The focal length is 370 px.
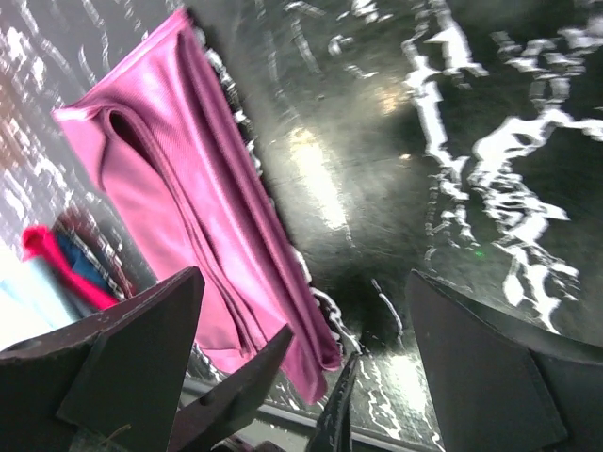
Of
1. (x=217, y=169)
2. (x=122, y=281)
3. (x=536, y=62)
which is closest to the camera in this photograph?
(x=536, y=62)

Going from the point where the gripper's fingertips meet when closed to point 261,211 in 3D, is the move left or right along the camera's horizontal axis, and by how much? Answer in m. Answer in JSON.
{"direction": "left", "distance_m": 0.024}

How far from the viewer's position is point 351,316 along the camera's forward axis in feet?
0.773

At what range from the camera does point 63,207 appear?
420 mm

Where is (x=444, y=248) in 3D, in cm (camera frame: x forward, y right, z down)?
(17.3, 6.5, 0.9)

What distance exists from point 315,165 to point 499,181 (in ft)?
0.283

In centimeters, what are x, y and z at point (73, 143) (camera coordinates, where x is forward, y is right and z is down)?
(27.1, -17.3, -6.4)

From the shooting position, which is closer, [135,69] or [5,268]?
[135,69]

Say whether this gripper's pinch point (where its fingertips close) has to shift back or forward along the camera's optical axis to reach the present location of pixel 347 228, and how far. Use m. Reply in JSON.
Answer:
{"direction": "forward", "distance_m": 0.051}

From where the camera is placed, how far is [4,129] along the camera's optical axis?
1.308 feet

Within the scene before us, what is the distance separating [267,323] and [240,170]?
0.423 feet

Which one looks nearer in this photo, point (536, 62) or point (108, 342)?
point (108, 342)

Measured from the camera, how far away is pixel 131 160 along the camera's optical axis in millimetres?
262

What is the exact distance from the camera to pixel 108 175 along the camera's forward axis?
0.280 meters

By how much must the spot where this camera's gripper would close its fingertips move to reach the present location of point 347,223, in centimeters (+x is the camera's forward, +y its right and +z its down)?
(4.9, 2.4, -2.3)

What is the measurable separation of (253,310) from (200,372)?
21.4cm

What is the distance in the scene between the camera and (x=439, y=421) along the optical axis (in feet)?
0.372

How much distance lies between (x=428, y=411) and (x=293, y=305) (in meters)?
0.113

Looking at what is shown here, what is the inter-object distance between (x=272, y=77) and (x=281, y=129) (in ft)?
0.083

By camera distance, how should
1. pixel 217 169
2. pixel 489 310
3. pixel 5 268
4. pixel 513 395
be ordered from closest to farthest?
pixel 513 395 < pixel 489 310 < pixel 217 169 < pixel 5 268

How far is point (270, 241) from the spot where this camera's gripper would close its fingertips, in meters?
0.080

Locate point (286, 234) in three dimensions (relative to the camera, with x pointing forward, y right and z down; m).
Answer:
(0.229, -0.011, 0.002)

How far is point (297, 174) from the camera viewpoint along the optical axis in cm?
20.0

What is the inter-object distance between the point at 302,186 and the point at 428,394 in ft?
0.506

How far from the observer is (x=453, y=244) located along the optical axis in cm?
16.9

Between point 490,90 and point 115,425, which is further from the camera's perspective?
point 490,90

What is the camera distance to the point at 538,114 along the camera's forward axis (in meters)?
0.126
